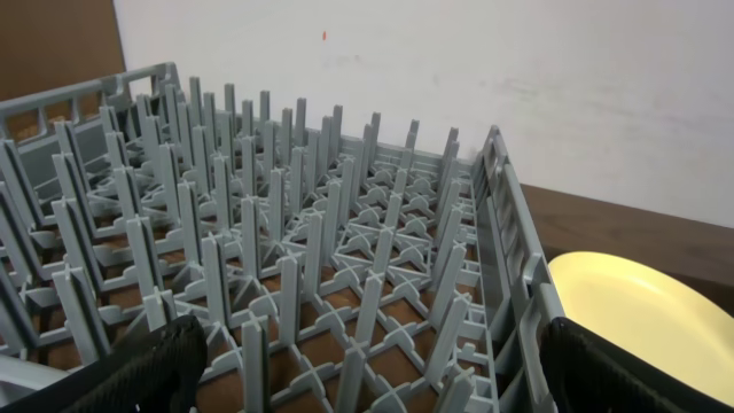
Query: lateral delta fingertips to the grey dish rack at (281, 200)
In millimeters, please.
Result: Left 82 millimeters.
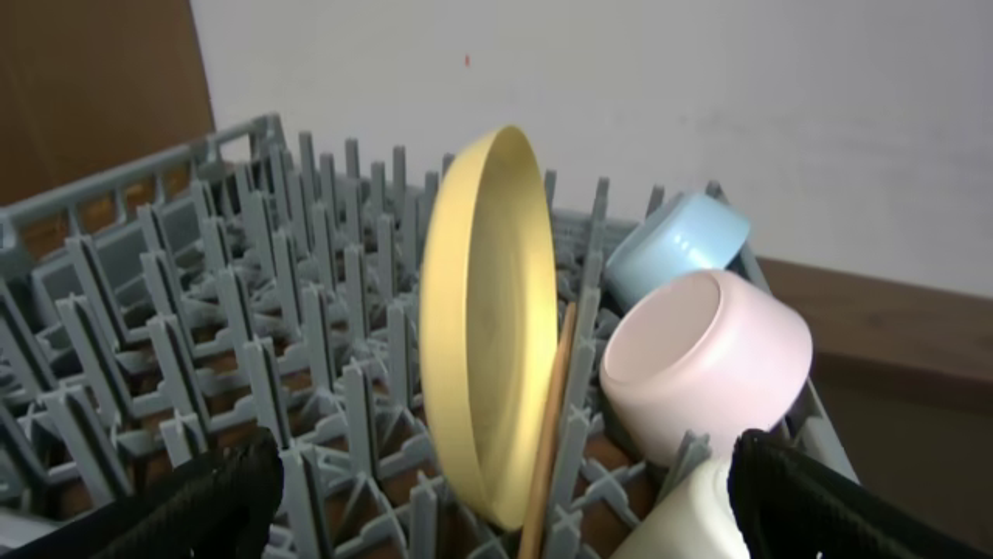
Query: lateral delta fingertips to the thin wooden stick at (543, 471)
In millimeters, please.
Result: Right 21 millimeters.
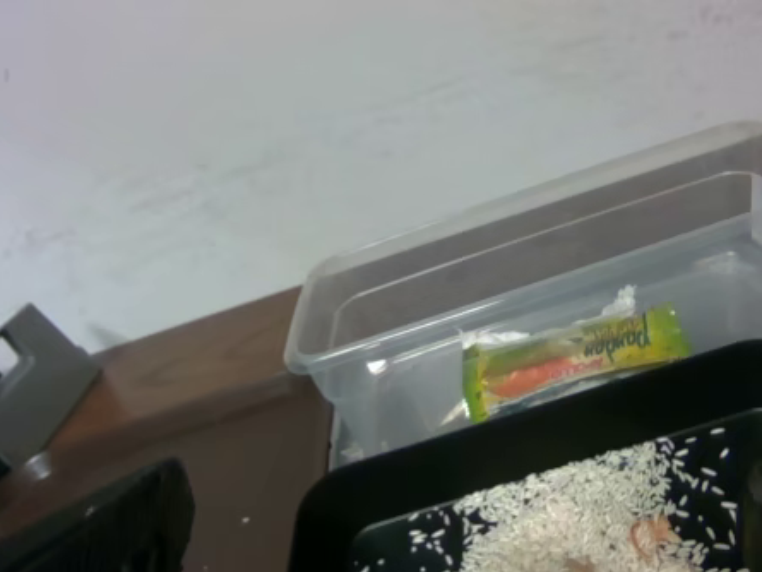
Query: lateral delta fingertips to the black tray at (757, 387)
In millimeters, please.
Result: Right 161 millimeters.
